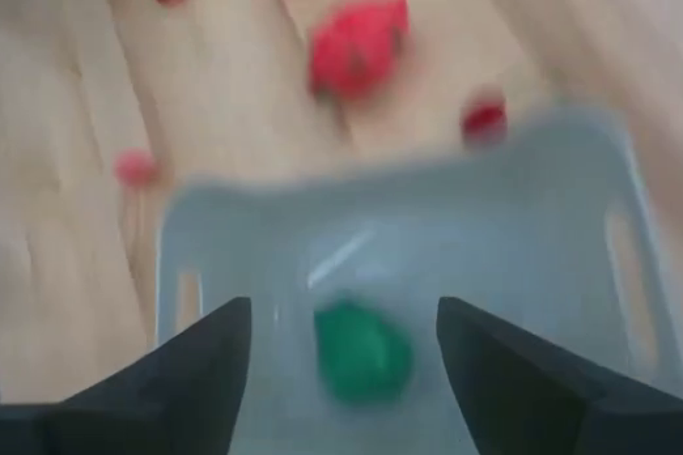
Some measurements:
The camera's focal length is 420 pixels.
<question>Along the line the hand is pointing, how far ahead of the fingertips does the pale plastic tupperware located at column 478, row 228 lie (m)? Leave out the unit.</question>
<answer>0.117</answer>
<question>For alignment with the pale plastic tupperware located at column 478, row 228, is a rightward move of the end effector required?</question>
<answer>Yes</answer>
